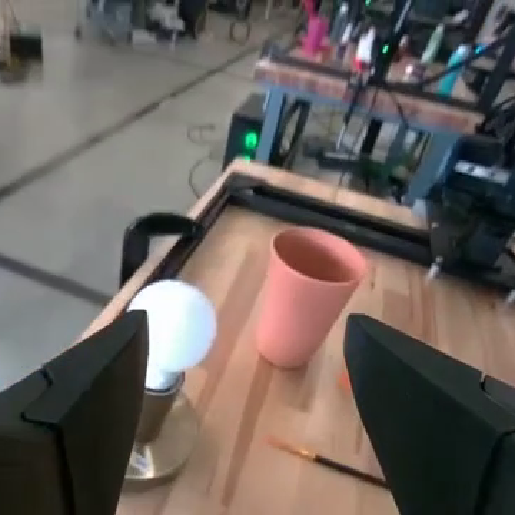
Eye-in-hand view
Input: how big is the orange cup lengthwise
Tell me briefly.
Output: In real life, the orange cup is about 13.9 cm long.
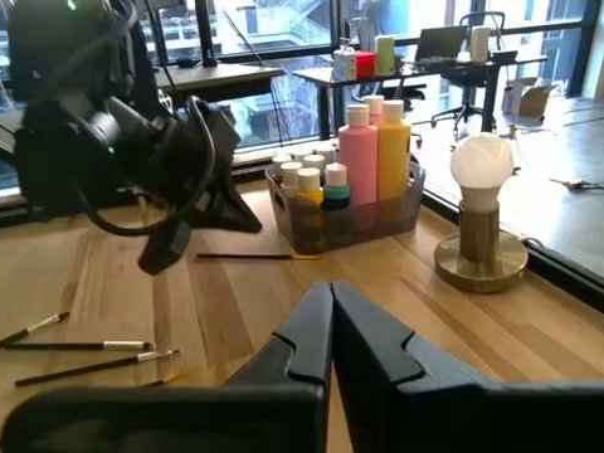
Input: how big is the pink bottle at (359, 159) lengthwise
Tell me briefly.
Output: In real life, the pink bottle at (359, 159) is about 12.5 cm long.
